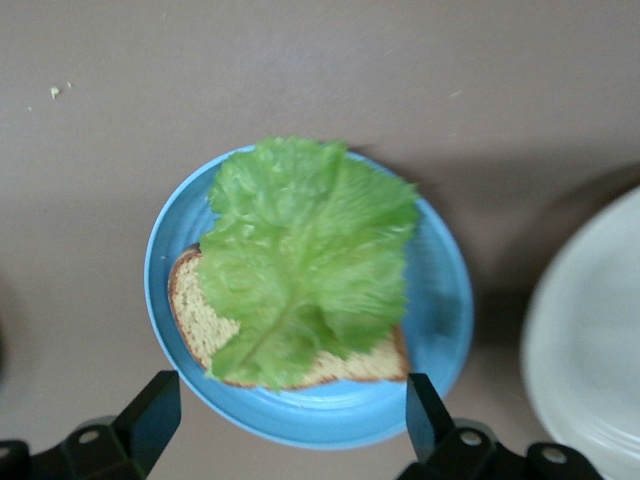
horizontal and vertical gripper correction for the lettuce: Right 0.003 meters and up 0.051 meters.
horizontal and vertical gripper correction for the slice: Left 0.059 meters and up 0.005 meters.
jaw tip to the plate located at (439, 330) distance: 0.091 meters.
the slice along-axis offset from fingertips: 0.066 meters.
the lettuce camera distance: 0.195 meters.
